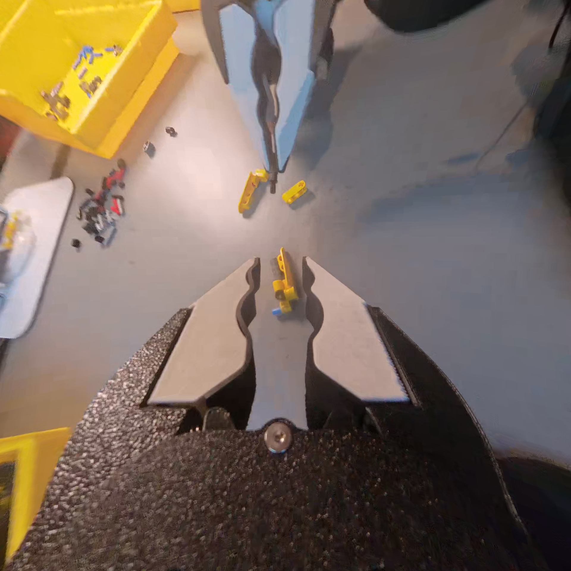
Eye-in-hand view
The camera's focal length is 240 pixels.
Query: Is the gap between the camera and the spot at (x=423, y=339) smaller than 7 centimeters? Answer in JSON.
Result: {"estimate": false}
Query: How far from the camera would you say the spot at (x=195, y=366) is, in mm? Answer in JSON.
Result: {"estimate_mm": 72}
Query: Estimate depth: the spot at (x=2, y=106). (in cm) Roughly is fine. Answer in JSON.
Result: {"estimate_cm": 30}
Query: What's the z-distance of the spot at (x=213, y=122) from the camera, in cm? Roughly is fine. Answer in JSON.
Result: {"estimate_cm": 28}
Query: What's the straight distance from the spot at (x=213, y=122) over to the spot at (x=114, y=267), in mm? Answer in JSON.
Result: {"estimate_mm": 204}
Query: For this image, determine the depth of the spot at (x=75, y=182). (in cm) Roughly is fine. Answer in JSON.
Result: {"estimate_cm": 34}
